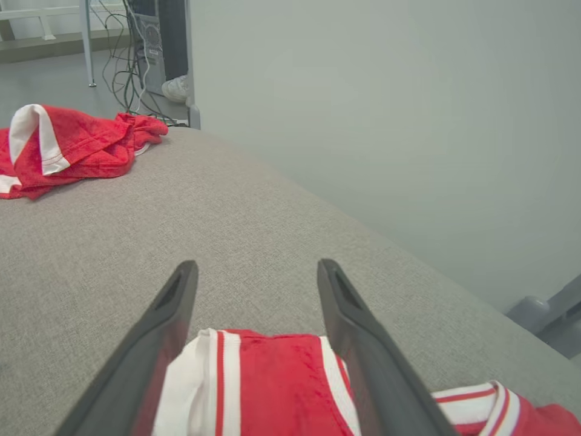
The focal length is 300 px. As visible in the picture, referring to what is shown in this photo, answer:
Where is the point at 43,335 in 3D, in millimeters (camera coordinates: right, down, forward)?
(-185, 88, 195)

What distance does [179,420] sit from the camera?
6.03 inches

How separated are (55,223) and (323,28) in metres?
0.546

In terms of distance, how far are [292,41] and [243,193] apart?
40.5 cm

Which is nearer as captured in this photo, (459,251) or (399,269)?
(399,269)

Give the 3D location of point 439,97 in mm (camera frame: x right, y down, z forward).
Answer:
(227, -185, 503)

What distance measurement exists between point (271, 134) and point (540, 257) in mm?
573

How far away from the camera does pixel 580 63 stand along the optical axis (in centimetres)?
39.3

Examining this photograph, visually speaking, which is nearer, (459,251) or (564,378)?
(564,378)

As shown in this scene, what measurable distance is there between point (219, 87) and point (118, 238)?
2.127 ft

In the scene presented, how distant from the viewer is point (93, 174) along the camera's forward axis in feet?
1.144

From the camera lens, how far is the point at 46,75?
1.514 m

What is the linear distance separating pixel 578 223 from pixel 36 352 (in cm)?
64.2

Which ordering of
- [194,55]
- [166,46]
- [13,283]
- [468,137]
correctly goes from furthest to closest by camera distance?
1. [166,46]
2. [194,55]
3. [468,137]
4. [13,283]

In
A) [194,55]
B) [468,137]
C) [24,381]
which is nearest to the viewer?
[24,381]

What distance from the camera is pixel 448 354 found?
25.1cm

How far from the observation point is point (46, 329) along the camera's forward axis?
7.83 inches

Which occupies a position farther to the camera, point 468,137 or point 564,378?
point 468,137

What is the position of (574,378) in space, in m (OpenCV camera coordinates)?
(0.250, 0.140, 0.270)

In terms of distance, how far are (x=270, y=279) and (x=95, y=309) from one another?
5.88 inches

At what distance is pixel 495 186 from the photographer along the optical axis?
0.497 m

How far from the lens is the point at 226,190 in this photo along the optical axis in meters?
0.382

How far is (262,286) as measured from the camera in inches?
10.39
